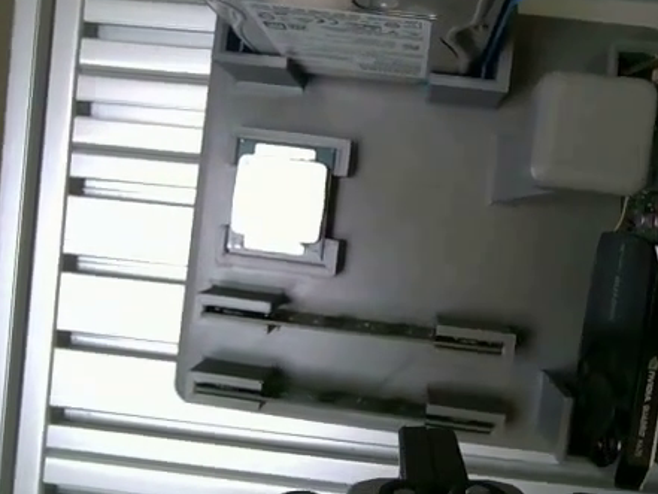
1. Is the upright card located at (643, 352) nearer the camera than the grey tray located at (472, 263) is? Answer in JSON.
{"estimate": true}
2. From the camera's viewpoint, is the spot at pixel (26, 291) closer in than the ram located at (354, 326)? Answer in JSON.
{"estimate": false}
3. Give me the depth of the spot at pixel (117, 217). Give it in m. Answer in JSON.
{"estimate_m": 0.310}
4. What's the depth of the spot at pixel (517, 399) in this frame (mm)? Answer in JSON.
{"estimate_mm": 276}
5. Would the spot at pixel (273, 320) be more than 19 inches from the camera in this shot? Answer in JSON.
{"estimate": false}
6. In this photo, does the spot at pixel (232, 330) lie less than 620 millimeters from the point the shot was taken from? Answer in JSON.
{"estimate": true}
